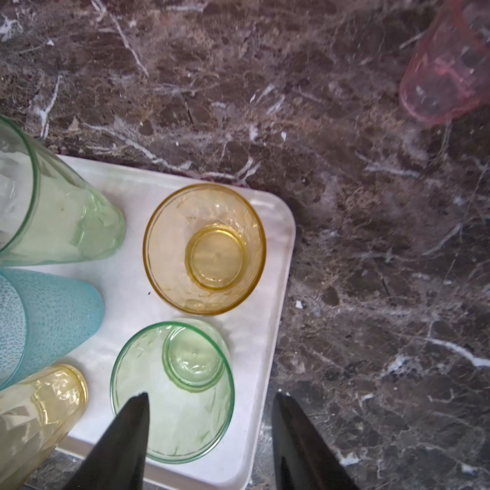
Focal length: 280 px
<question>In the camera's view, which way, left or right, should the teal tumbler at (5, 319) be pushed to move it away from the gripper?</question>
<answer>Left.</answer>
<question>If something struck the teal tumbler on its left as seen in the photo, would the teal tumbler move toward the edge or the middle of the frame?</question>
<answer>The middle.</answer>
